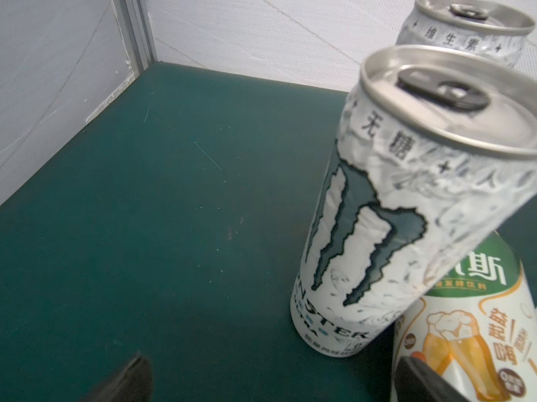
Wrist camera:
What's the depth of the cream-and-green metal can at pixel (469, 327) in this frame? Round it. It's roughly 0.12 metres from the lens.
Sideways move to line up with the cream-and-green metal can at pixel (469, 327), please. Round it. Roughly 0.09 metres right.
